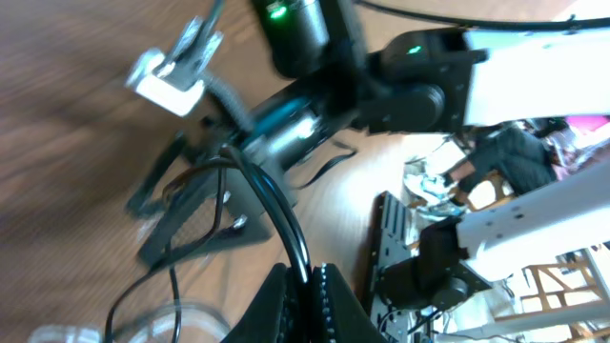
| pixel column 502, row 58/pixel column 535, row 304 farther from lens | pixel column 535, row 304 |
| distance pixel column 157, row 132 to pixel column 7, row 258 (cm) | 19.0 |
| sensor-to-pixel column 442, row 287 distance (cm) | 35.0 |
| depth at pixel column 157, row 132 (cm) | 38.3 |
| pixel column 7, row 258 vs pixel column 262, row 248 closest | pixel column 7, row 258 |
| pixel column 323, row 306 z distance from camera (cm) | 7.3 |
